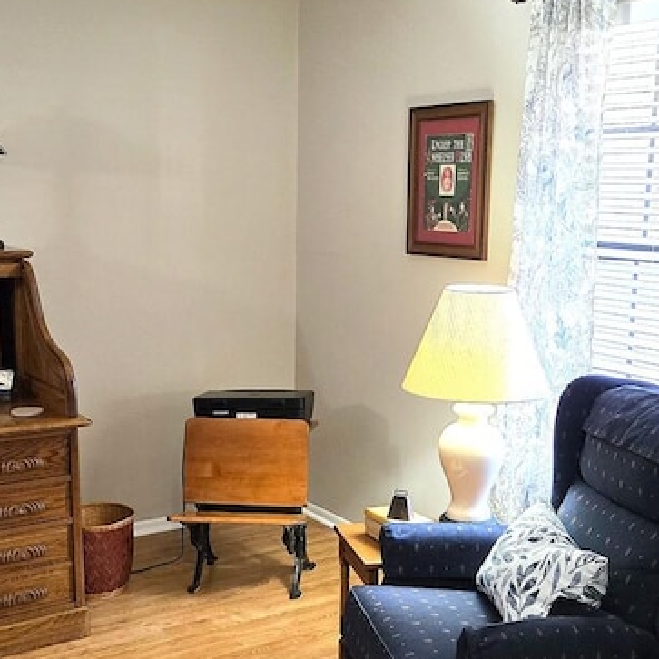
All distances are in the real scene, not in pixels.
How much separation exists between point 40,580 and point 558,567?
5.74 ft

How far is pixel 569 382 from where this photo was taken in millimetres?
3124

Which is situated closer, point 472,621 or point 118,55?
point 472,621

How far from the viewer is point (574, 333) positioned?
314cm

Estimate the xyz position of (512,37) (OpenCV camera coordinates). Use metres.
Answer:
(0.61, -0.98, 3.44)

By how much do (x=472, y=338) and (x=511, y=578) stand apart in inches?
29.3

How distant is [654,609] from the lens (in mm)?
2284

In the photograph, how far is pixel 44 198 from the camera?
399cm

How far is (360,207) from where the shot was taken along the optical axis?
13.9 ft

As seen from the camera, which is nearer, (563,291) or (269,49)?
(563,291)

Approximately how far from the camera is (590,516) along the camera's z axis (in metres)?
2.62

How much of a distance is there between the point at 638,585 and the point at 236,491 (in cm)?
177

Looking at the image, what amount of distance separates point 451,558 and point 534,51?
159 centimetres

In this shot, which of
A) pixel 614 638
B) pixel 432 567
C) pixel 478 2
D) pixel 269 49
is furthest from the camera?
pixel 269 49

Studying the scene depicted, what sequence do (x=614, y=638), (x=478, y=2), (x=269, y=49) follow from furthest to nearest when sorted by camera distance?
(x=269, y=49), (x=478, y=2), (x=614, y=638)

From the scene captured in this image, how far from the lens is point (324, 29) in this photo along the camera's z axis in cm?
439

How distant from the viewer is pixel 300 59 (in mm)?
4555

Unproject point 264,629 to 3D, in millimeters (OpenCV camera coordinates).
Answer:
(-228, 1046, 3455)

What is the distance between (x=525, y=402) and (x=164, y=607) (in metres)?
1.57

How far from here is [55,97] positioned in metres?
3.98

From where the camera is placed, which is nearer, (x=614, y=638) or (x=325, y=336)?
(x=614, y=638)

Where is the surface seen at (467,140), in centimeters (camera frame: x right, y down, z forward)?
(49, -67, 364)

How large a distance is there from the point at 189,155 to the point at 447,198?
122cm
